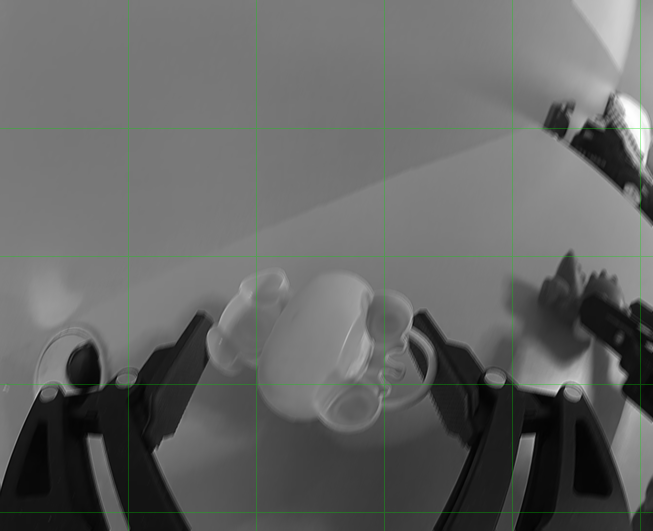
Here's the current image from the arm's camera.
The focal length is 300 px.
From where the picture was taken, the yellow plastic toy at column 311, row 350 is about 8.6 centimetres away.
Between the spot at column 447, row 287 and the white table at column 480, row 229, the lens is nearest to the spot at column 447, row 287.
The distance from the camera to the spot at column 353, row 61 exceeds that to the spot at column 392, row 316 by 2.6 centimetres.
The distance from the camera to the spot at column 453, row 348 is 8.9 centimetres.
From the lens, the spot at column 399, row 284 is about 16.6 centimetres away.
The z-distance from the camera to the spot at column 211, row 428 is 11.4 centimetres.
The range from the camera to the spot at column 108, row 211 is 10.7 centimetres.
